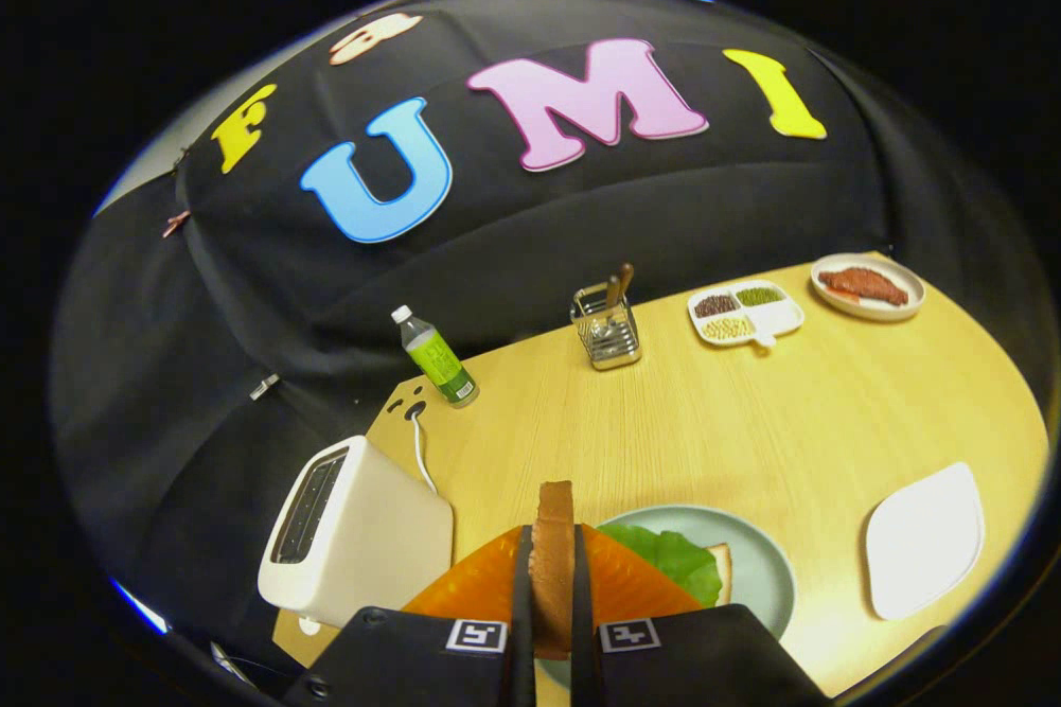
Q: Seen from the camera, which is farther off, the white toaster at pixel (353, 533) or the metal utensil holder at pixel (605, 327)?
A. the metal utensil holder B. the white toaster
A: A.
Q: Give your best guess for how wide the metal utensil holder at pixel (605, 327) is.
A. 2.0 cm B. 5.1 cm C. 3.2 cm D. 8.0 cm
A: D.
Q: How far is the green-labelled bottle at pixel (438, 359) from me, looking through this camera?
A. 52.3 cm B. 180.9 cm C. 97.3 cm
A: A.
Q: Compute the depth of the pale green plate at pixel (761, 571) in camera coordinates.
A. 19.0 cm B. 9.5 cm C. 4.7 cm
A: A.
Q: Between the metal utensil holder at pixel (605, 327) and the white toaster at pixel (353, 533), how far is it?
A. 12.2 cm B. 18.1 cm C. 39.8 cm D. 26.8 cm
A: C.
